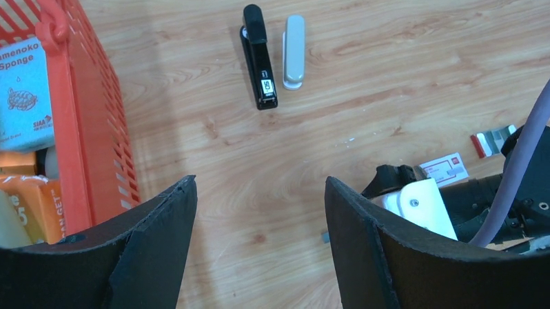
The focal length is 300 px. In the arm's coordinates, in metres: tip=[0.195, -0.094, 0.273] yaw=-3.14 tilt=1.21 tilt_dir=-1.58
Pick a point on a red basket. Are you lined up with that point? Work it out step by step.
Red basket: at (21, 9)
Going straight down, the gripper lands at: (252, 221)
Error right in the image ≈ -0.253 m
Error up in the image ≈ 0.201 m
Image right, in the arm's axes = (cos(yaw), sin(yaw)) = (cos(-3.14), sin(-3.14)) = (-1.000, -0.002)
Image up, in the arm's axes = (-sin(yaw), cos(yaw)) = (0.002, -1.000)
Move = error right · image right + error up · image up = -0.253 · (-1.000, -0.002) + 0.201 · (0.002, -1.000) = (0.253, -0.200) m
Target = tip + move = (0.195, -0.094) + (0.253, -0.200) = (0.448, -0.294) m
Distance to move = √(0.253² + (-0.200)²) = 0.323 m
Lined up (within 0.02 m)? 0.323 ≥ 0.02, so no
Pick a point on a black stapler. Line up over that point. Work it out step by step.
Black stapler: at (252, 32)
Going straight down, the gripper lands at: (252, 221)
Error right in the image ≈ -0.008 m
Error up in the image ≈ 0.258 m
Image right, in the arm's axes = (cos(yaw), sin(yaw)) = (cos(-3.14), sin(-3.14)) = (-1.000, -0.002)
Image up, in the arm's axes = (-sin(yaw), cos(yaw)) = (0.002, -1.000)
Move = error right · image right + error up · image up = -0.008 · (-1.000, -0.002) + 0.258 · (0.002, -1.000) = (0.009, -0.258) m
Target = tip + move = (0.195, -0.094) + (0.009, -0.258) = (0.204, -0.352) m
Distance to move = √(0.009² + (-0.258)²) = 0.258 m
Lined up already (within 0.02 m)? 0.258 ≥ 0.02, so no
